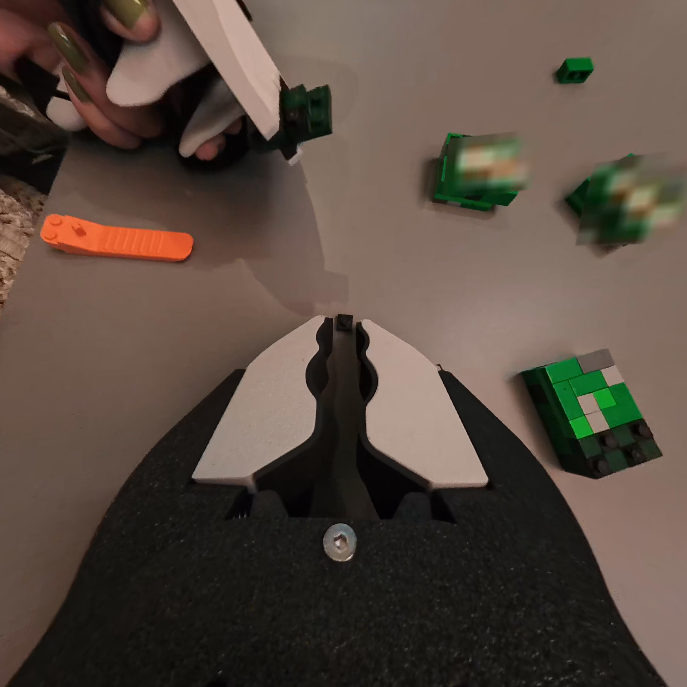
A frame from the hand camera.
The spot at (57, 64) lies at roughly 5.5 inches from the camera.
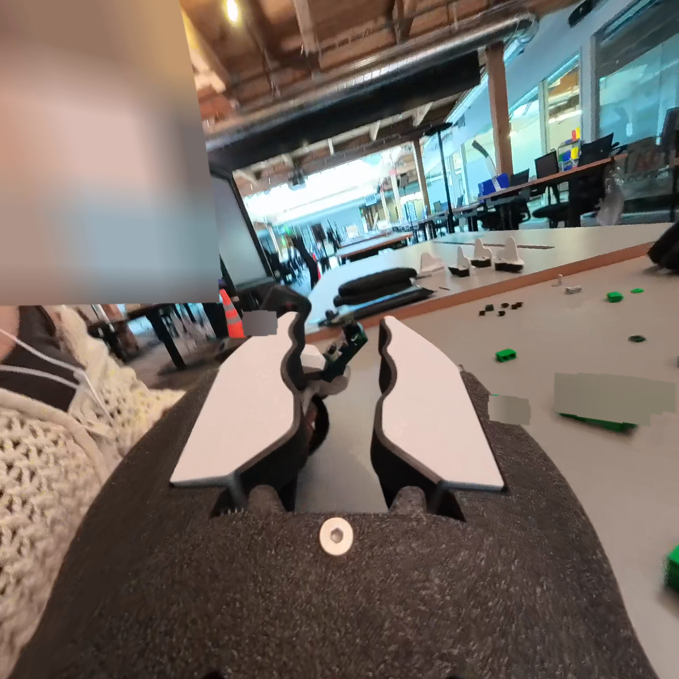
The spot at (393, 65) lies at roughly 148.3 inches from the camera.
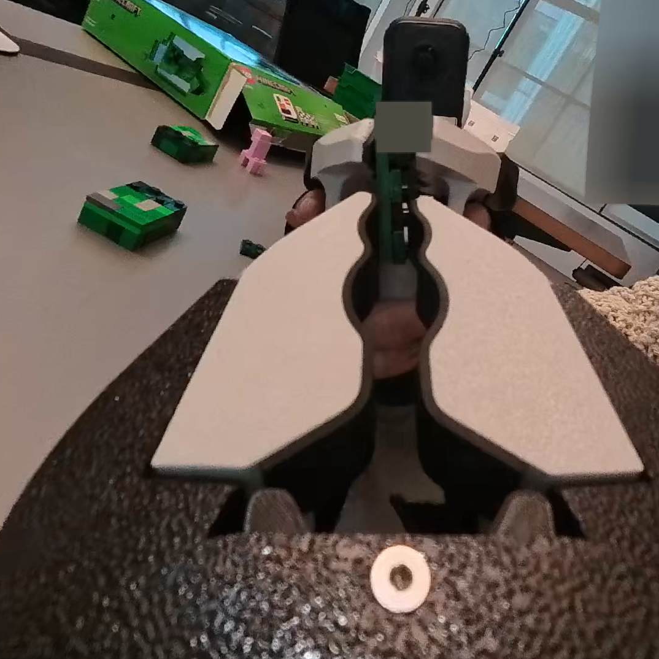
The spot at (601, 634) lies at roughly 1.9 inches from the camera.
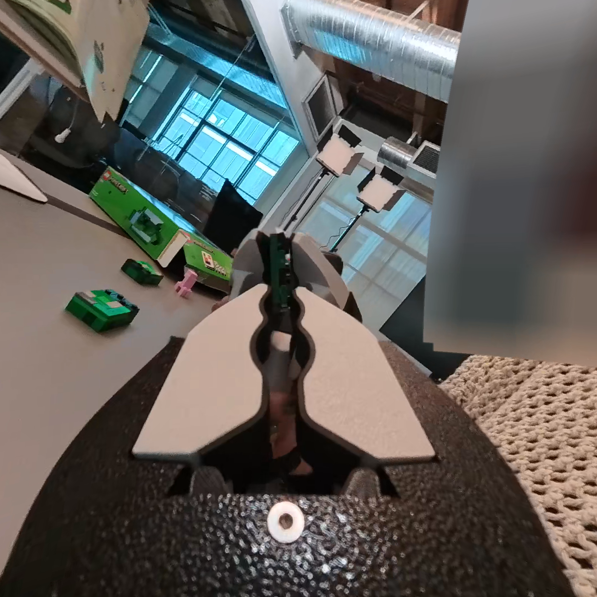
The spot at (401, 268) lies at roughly 174.0 inches from the camera.
